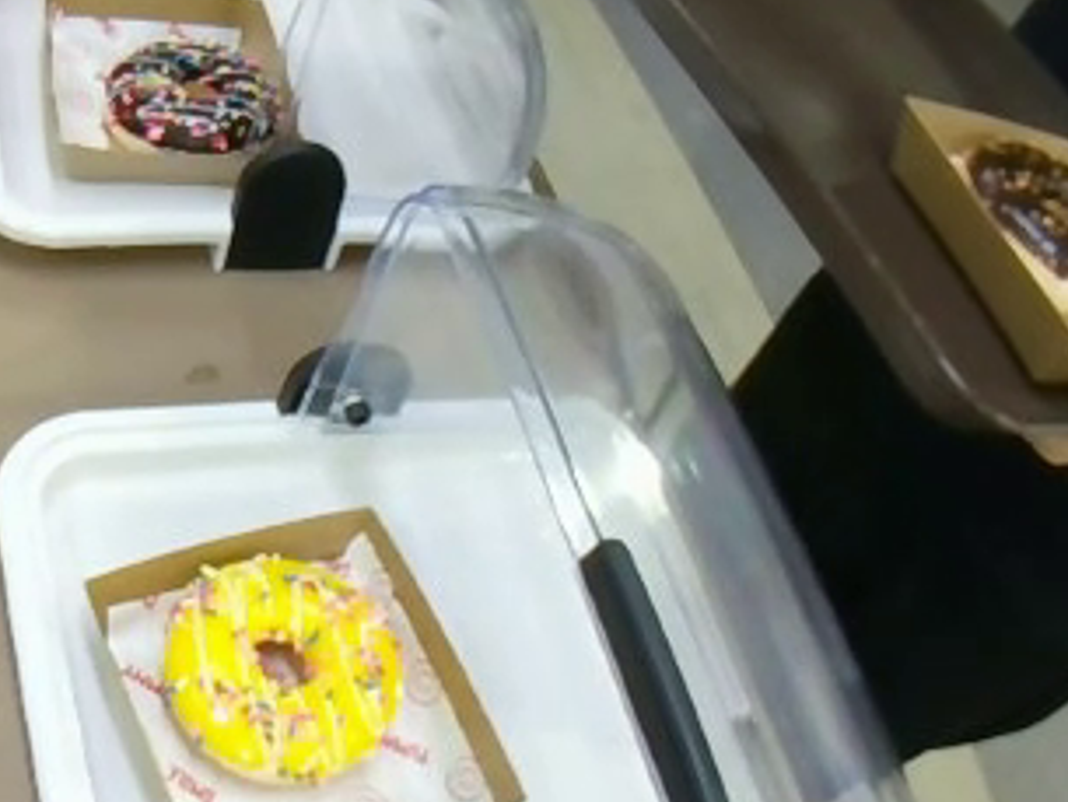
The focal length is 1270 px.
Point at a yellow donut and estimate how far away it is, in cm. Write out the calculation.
Location: (278, 649)
Edges: (166, 670), (397, 670)
Size in pixels = 397 - 166 = 231 px
Actual size ≈ 9.0 cm
Distance from the camera = focal length · actual size / size in pixels = 1270 · 9.0 / 231 = 49.5 cm
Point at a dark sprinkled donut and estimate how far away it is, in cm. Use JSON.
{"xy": [1034, 194], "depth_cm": 41.9}
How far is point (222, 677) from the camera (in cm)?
47.1
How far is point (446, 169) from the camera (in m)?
0.691
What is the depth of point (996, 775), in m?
1.828
